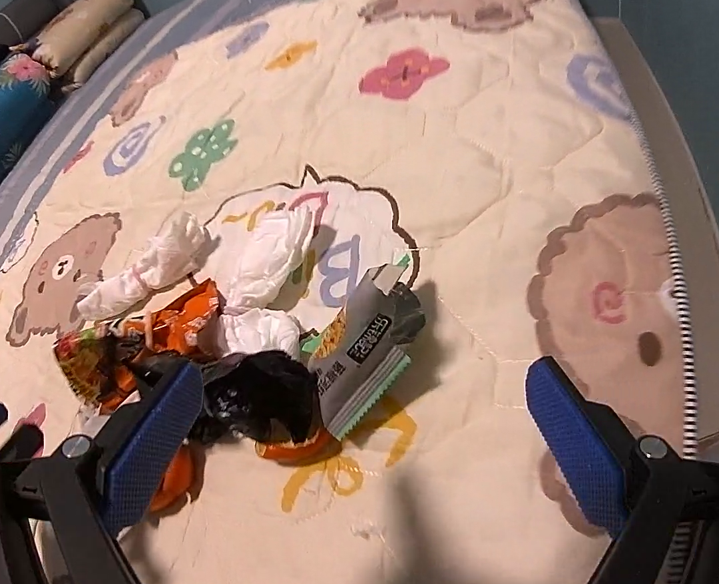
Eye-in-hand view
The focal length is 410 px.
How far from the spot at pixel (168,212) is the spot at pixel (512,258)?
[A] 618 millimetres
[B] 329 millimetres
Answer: B
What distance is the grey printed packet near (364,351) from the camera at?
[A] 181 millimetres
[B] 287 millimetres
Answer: A
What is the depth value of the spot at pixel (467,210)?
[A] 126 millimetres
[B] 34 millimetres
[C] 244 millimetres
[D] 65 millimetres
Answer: C
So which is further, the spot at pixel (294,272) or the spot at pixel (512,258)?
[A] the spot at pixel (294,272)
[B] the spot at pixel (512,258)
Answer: A
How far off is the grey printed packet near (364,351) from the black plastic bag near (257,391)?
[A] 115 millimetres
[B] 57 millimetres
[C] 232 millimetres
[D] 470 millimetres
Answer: B
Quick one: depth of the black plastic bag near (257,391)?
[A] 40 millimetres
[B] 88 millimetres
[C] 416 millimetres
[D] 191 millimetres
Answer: D
